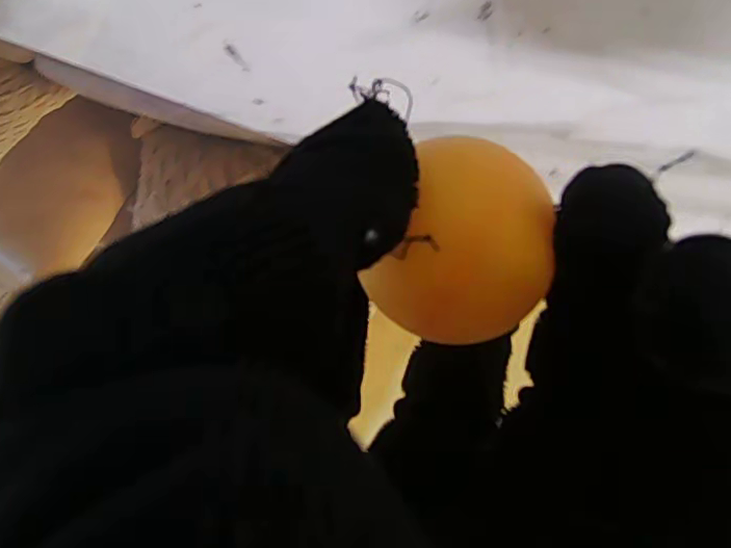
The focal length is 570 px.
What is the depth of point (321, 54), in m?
0.280
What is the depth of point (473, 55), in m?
0.224
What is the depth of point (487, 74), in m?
0.232
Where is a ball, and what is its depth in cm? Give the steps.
Location: (459, 283)
Opposite edges: (428, 340), (511, 152)
Span in the image = sqrt((511 - 428)^2 + (340 - 152)^2) = 206 px
Physical span: about 4.2 cm
Depth = focal length * physical span / span in the image = 570 * 4.2 / 206 = 11.6 cm
